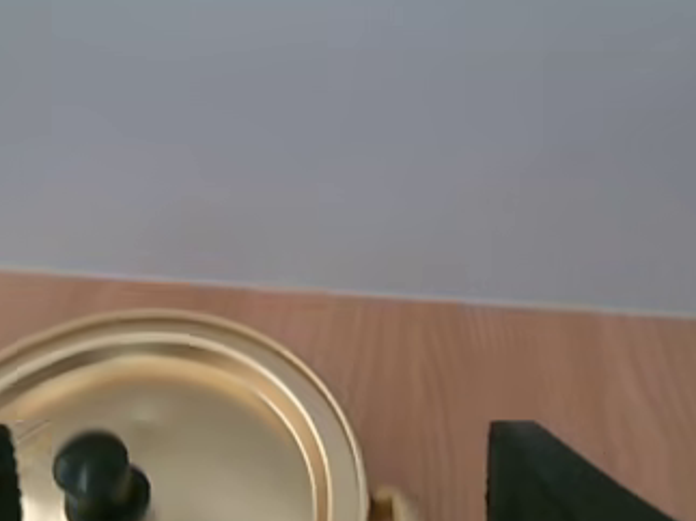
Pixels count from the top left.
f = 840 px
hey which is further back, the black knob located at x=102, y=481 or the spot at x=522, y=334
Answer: The spot at x=522, y=334.
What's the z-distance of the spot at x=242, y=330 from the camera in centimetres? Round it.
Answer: 32 cm.
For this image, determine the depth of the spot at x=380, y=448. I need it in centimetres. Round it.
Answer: 39 cm.
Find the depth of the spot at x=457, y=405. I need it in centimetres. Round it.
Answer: 41 cm.
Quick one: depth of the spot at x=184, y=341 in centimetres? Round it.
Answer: 32 cm.
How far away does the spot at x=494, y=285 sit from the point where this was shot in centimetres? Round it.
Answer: 45 cm.
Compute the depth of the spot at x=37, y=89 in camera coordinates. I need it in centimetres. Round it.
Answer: 41 cm.
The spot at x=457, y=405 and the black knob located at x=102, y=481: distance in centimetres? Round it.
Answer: 20 cm.
